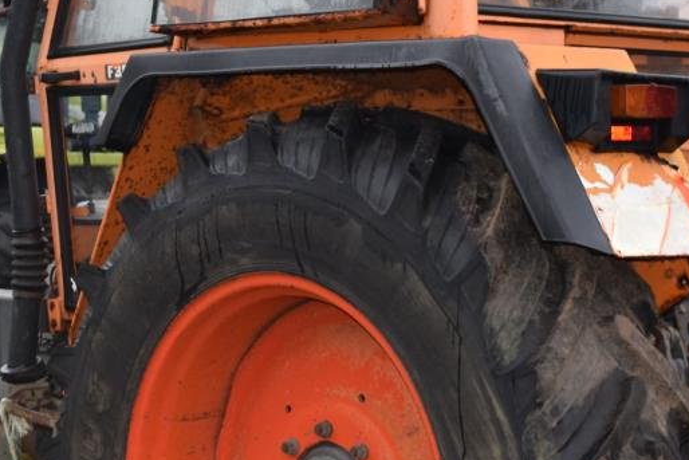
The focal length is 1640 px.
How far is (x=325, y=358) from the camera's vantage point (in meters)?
3.48

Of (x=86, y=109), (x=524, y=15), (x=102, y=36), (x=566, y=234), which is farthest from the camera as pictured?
(x=86, y=109)

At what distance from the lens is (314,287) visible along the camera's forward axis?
3.24m

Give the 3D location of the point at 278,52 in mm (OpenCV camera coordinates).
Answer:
(-133, -355, 3283)

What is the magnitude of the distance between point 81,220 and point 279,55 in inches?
58.7

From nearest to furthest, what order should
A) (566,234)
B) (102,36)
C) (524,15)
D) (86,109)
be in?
(566,234)
(524,15)
(102,36)
(86,109)

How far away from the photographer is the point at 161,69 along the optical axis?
3.51 meters

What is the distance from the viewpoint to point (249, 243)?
3.31 m

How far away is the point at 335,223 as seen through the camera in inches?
124

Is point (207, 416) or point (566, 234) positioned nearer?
point (566, 234)

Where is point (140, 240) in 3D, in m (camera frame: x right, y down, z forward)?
(-0.44, 0.02, 3.54)

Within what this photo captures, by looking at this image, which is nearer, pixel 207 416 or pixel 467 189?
pixel 467 189

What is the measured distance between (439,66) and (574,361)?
596 millimetres

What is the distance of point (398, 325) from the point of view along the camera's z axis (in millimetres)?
3066

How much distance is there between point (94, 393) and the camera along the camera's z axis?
11.9 ft

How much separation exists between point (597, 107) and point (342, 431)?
0.92 metres

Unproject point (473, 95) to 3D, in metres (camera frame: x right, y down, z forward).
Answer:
(0.23, -0.24, 2.92)

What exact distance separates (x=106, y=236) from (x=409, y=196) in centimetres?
119

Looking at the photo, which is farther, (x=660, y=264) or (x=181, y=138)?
(x=181, y=138)

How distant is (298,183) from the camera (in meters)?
3.22

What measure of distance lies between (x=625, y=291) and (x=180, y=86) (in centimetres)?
118

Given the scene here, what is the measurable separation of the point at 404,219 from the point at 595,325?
399 millimetres

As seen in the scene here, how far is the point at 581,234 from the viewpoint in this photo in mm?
2793
